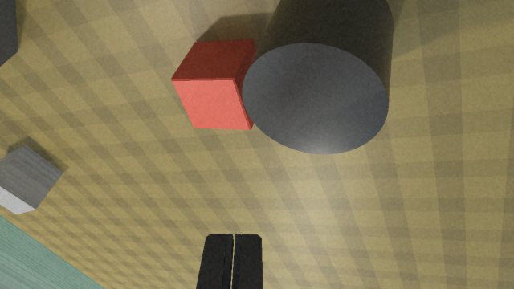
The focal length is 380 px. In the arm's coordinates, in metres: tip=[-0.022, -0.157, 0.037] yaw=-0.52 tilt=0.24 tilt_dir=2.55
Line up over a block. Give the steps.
Block: at (215, 83)
Spot straight below the gripper: (285, 88)
Error right in the picture ~ -0.022 m
Error up in the picture ~ 0.021 m
Picture right, in the arm's axes = (cos(yaw), sin(yaw)) = (cos(-0.52), sin(-0.52)) = (0.868, -0.497)
Picture up, in the arm's axes = (-sin(yaw), cos(yaw)) = (0.497, 0.868)
Move = error right * picture right + error up * picture up = -0.022 * (0.868, -0.497) + 0.021 * (0.497, 0.868) = (-0.009, 0.029) m
Goal = tip + move = (-0.022, -0.157) + (-0.009, 0.029) = (-0.031, -0.128) m
Length of the move = sqrt((-0.009)**2 + 0.029**2) = 0.030 m
Lined up before moving (within 0.02 m)? 0.030 >= 0.02, so no
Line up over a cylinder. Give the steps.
Cylinder: at (322, 75)
Spot straight below the gripper: (285, 88)
Error right in the picture ~ 0.019 m
Error up in the picture ~ 0.045 m
Picture right, in the arm's axes = (cos(yaw), sin(yaw)) = (cos(-0.52), sin(-0.52)) = (0.868, -0.497)
Picture up, in the arm's axes = (-sin(yaw), cos(yaw)) = (0.497, 0.868)
Move = error right * picture right + error up * picture up = 0.019 * (0.868, -0.497) + 0.045 * (0.497, 0.868) = (0.039, 0.030) m
Goal = tip + move = (-0.022, -0.157) + (0.039, 0.030) = (0.017, -0.127) m
Length of the move = sqrt(0.039**2 + 0.030**2) = 0.049 m
Lined up before moving (within 0.02 m)? 0.049 >= 0.02, so no
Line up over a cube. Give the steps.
Cube: at (25, 180)
Spot straight below the gripper: (285, 88)
Error right in the picture ~ -0.187 m
Error up in the picture ~ -0.110 m
Picture right, in the arm's axes = (cos(yaw), sin(yaw)) = (cos(-0.52), sin(-0.52)) = (0.868, -0.497)
Picture up, in the arm's axes = (-sin(yaw), cos(yaw)) = (0.497, 0.868)
Move = error right * picture right + error up * picture up = -0.187 * (0.868, -0.497) + (-0.110) * (0.497, 0.868) = (-0.217, -0.003) m
Goal = tip + move = (-0.022, -0.157) + (-0.217, -0.003) = (-0.239, -0.160) m
Length of the move = sqrt((-0.217)**2 + (-0.003)**2) = 0.217 m
Lined up before moving (within 0.02 m)? 0.217 >= 0.02, so no
